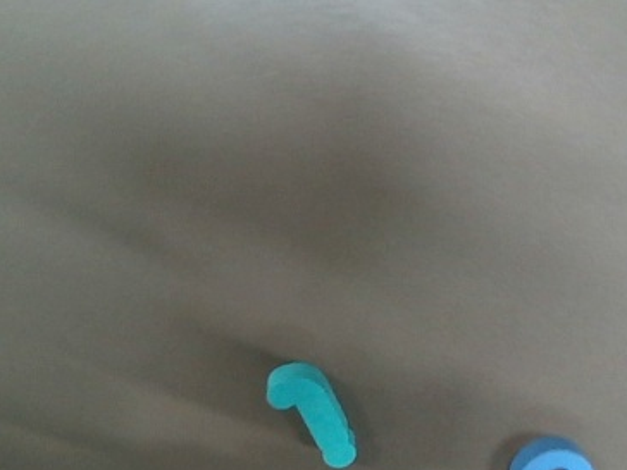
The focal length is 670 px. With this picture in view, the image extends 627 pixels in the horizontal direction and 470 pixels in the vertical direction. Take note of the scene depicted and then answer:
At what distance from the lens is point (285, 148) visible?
167 millimetres

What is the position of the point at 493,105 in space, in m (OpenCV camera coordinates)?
(0.045, -0.032, 0.165)

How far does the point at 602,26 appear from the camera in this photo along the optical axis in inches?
6.29

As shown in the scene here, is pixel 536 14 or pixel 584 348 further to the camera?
pixel 584 348

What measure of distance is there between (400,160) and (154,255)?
2.63 inches

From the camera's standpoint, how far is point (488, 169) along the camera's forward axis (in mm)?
170

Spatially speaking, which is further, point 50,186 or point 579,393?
point 579,393

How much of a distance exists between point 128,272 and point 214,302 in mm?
23

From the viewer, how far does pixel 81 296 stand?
0.582 ft

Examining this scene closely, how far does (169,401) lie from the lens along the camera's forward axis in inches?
7.36

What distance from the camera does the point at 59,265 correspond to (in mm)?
175

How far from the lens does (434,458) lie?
0.640ft

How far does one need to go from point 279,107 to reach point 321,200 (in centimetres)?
2.5

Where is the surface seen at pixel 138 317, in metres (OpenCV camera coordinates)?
(-0.045, 0.022, 0.179)

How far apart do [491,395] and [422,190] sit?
6.6 centimetres

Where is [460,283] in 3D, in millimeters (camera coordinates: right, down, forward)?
(40, 13, 179)

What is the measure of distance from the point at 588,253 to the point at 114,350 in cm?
13.1

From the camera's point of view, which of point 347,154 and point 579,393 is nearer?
point 347,154

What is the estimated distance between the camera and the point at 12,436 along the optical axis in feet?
0.619

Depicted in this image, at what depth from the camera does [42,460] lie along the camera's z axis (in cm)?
19.1

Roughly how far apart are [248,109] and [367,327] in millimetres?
65
